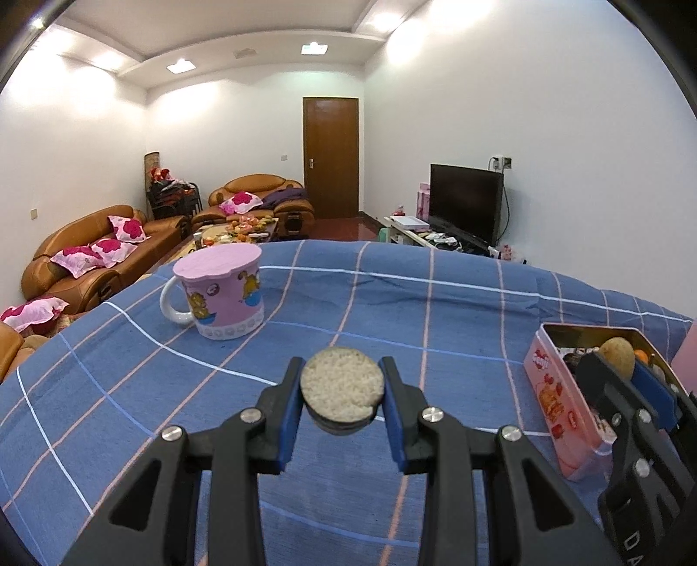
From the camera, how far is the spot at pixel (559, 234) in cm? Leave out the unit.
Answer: 99
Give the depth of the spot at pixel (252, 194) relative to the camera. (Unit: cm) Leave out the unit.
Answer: 325
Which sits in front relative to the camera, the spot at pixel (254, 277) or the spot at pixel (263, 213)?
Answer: spot at pixel (254, 277)
